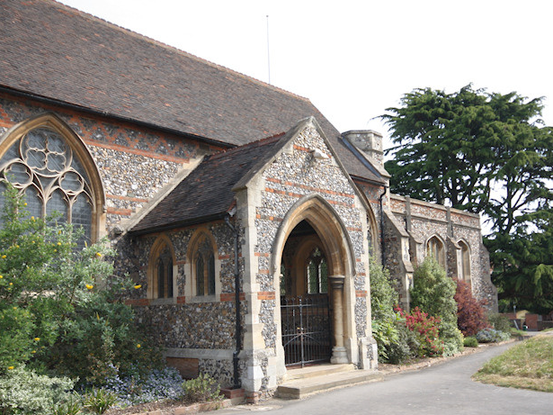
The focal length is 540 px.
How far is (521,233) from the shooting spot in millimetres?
31016

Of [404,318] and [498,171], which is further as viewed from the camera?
[498,171]

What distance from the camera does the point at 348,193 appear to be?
13.8 m

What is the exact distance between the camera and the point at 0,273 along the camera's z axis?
9465 mm

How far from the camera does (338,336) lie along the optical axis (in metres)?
13.4

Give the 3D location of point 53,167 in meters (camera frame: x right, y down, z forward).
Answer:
(-5.18, -0.92, 12.80)

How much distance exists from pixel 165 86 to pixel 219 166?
4486mm

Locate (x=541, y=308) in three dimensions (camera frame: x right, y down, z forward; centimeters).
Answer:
(1863, 707, 3662)

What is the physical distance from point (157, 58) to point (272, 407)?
41.8 ft

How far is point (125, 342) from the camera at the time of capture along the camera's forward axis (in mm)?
11281

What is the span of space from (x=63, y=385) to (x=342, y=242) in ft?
23.0

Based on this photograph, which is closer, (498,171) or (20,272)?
(20,272)

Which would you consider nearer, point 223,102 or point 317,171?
point 317,171

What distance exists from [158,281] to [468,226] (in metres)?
19.0

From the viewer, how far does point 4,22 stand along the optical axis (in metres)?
14.3

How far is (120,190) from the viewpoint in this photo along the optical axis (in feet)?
44.9

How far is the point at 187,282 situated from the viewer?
40.0 ft

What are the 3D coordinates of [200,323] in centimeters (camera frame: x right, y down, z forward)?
(-164, 253, 1177)

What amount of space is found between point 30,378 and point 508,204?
3015 cm

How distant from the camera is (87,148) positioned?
13122 mm

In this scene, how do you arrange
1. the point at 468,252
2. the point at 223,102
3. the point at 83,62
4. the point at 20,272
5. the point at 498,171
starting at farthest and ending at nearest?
the point at 498,171, the point at 468,252, the point at 223,102, the point at 83,62, the point at 20,272

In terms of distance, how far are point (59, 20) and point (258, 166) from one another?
29.5 ft

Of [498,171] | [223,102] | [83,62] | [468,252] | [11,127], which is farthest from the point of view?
[498,171]
